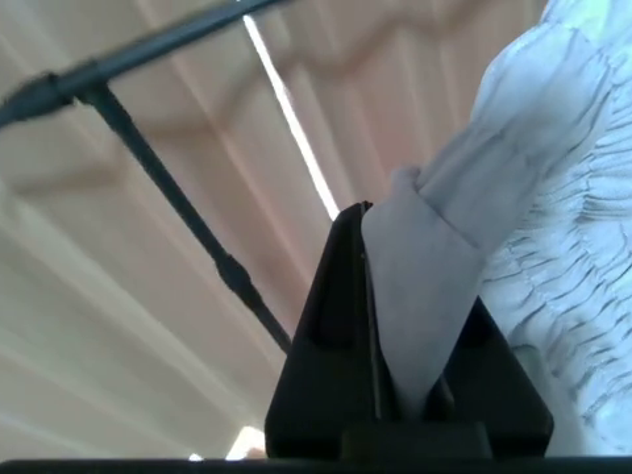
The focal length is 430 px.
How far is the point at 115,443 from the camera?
111.3cm

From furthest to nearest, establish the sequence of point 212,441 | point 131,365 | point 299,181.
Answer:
point 212,441
point 131,365
point 299,181

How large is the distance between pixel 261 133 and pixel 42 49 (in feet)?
0.907

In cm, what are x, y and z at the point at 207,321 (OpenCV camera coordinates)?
(-22.2, 17.3, 89.6)

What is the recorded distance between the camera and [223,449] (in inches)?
50.63

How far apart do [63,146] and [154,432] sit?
0.789 m

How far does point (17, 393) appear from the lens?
2.999ft

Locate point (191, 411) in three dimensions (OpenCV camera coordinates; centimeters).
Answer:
(-32.1, 45.1, 113.4)

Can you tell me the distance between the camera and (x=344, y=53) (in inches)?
24.93

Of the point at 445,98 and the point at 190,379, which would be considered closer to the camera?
the point at 445,98

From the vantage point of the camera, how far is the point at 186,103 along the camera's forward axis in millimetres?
631

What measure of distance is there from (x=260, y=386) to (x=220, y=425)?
224 millimetres

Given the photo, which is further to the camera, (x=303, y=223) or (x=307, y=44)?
(x=303, y=223)

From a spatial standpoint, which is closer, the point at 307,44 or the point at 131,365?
the point at 307,44

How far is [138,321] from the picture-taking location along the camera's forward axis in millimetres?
808

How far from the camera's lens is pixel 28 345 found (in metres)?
0.812

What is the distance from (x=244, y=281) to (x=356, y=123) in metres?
0.315

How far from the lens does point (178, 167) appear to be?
66.5 cm

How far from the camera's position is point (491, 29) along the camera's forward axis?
639 mm

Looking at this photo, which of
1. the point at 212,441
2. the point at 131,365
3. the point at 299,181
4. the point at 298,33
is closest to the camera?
the point at 298,33

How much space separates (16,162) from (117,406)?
2.042 feet

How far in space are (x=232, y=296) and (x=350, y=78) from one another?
0.500 m

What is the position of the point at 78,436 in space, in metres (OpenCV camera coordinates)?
(-0.567, 0.478, 1.065)
